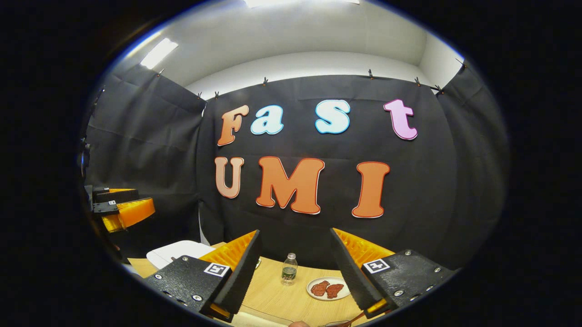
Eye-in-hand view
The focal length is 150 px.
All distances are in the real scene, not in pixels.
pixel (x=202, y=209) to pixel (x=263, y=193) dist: 631 mm
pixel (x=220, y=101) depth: 1050 mm
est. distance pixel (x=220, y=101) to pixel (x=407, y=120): 1404 mm
